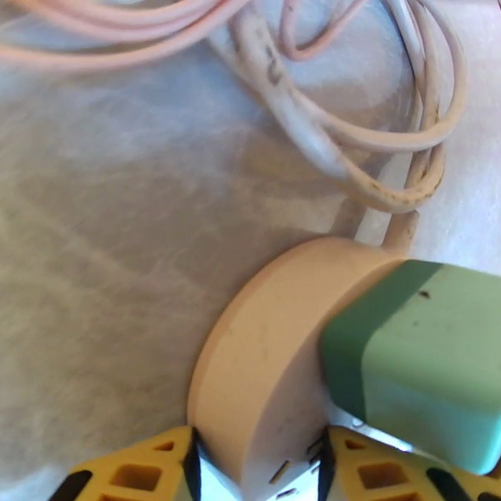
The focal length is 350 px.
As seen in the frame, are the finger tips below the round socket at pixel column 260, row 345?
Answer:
Yes.
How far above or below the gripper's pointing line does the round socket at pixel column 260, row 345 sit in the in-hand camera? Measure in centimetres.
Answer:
About 3.1 centimetres up.
